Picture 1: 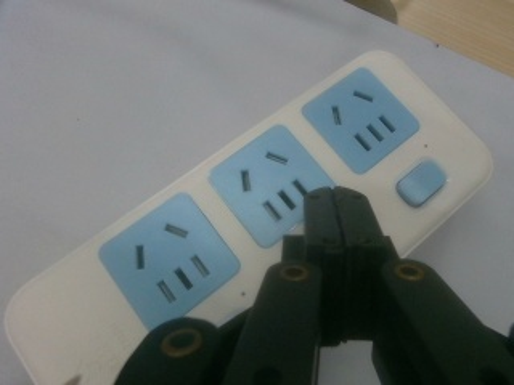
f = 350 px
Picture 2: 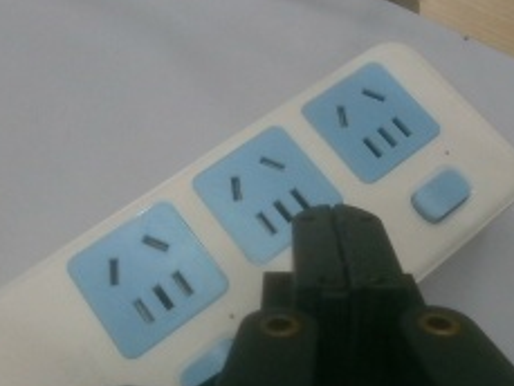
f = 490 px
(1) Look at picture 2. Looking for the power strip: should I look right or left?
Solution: left
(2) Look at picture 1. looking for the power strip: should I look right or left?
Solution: right
